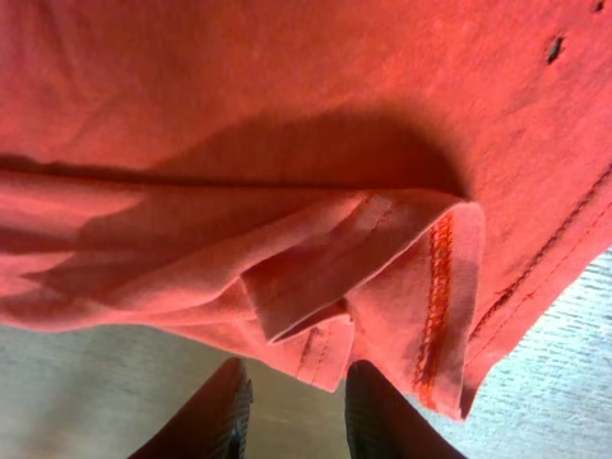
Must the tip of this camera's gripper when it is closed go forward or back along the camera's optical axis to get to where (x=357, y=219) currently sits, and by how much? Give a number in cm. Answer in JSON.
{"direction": "forward", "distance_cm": 2.3}

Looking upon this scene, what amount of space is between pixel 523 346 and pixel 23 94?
0.18m

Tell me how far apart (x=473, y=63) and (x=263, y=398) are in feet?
0.50

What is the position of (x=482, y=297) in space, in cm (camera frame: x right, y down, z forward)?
(5.7, 2.2, 13.6)

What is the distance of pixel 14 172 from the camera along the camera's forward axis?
0.448 feet

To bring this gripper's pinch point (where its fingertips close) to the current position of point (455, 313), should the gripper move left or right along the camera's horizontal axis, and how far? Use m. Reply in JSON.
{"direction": "right", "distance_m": 0.049}

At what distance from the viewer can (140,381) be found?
188 millimetres

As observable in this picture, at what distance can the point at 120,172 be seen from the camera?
13.4 centimetres

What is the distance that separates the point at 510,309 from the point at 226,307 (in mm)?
93

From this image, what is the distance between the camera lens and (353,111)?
11.4cm

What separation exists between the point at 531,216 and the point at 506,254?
0.01 meters

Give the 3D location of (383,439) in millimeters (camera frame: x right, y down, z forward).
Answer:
(12, 31, 62)

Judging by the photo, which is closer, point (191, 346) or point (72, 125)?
point (72, 125)

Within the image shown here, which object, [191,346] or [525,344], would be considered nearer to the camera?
[525,344]

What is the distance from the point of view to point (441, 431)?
172mm

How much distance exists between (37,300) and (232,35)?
0.12 meters

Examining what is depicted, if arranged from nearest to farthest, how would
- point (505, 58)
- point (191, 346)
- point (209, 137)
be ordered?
1. point (505, 58)
2. point (209, 137)
3. point (191, 346)

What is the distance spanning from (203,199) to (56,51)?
6.0 centimetres

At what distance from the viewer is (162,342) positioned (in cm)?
17.3

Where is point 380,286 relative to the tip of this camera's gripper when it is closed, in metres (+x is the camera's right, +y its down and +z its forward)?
(0.025, -0.017, 0.033)

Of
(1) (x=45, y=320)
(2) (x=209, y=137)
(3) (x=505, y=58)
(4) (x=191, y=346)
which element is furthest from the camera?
(4) (x=191, y=346)

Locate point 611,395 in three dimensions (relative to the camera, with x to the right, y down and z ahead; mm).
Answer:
(109, 59, 148)

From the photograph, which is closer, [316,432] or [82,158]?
[82,158]

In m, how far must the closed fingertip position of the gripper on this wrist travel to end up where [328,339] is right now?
0.05

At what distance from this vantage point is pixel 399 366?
142mm

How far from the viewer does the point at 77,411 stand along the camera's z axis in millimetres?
209

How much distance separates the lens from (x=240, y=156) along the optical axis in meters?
0.13
